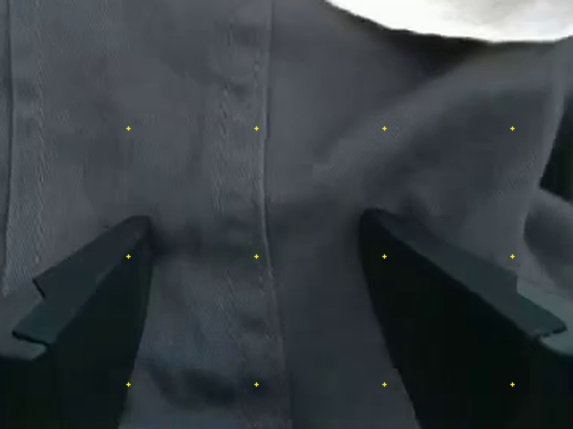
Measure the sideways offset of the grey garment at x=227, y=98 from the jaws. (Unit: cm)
left by 0.7 cm
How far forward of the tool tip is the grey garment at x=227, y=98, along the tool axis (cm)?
~1.8 cm
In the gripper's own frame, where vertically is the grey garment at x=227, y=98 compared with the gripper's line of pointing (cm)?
up by 2.6 cm
